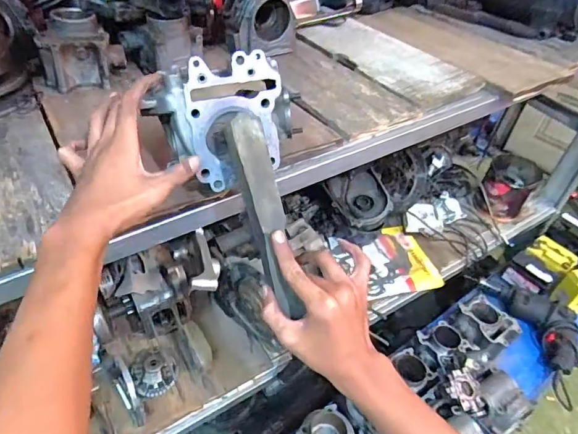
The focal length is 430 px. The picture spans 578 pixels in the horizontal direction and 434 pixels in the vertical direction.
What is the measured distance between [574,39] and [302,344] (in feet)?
2.899

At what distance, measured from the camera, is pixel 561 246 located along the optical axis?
1196mm

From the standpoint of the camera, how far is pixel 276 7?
0.784 m

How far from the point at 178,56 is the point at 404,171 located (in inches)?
30.69

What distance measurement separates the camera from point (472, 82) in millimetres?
720

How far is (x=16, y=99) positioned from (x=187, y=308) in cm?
52.1

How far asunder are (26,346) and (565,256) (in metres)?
1.277

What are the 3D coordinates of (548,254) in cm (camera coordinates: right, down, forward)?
(70.2, 10.1, 119.1)

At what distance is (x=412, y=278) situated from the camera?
1.141 metres

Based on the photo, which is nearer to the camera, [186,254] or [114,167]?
[114,167]

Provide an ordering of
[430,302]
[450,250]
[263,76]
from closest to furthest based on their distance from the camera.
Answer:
[263,76] → [450,250] → [430,302]

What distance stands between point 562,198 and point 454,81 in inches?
33.85

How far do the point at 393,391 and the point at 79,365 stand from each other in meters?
0.267

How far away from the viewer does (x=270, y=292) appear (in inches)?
16.63

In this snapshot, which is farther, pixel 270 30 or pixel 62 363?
pixel 270 30

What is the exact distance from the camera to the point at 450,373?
882 mm

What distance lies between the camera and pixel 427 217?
124.8 cm

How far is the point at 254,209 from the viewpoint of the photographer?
0.416 m

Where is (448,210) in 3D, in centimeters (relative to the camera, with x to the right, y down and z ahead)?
(46.2, -1.9, 126.8)

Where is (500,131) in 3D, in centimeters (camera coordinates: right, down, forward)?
(108.6, -43.7, 225.2)

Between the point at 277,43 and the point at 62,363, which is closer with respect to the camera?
the point at 62,363

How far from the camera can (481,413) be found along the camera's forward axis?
85.5cm

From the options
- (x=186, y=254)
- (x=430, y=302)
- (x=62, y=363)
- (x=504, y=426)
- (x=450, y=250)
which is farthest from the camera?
(x=430, y=302)
